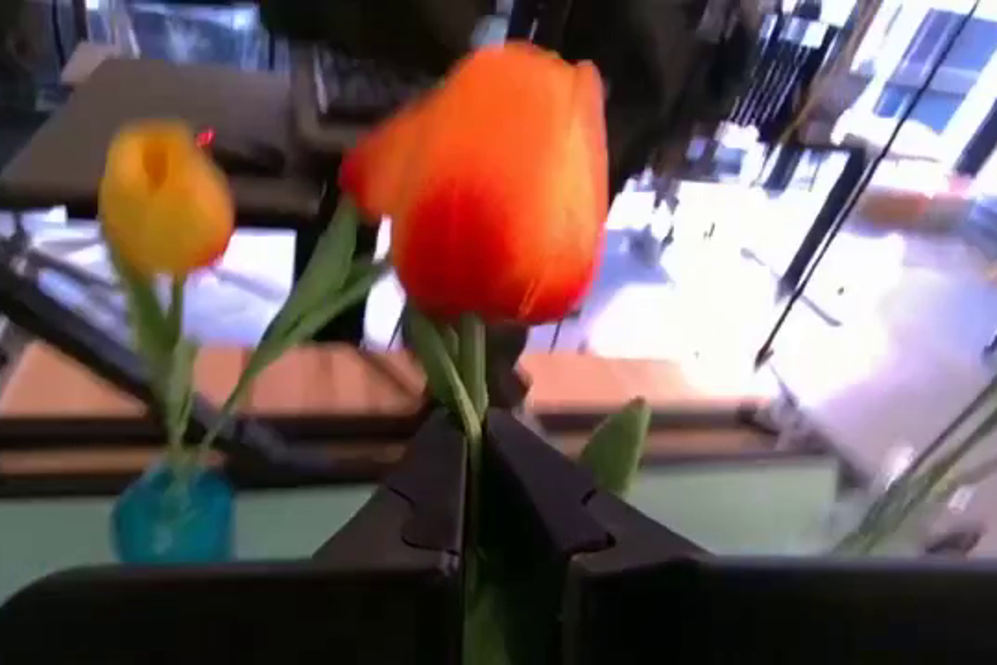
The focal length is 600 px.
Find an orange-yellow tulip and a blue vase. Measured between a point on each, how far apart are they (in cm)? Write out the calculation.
Orange-yellow tulip: at (479, 167), depth ≈ 9.7 cm
Blue vase: at (170, 510), depth ≈ 31.3 cm
Difference in the image plane ≈ 18.7 cm
Depth difference = 31.3 - 9.7 = 21.6 cm
Total distance = √(difference in the image plane² + depth difference²) = √(18.7² + 21.6²) = 28.6 cm
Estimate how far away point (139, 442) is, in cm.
43.4
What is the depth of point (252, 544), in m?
0.395
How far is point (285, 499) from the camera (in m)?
0.423
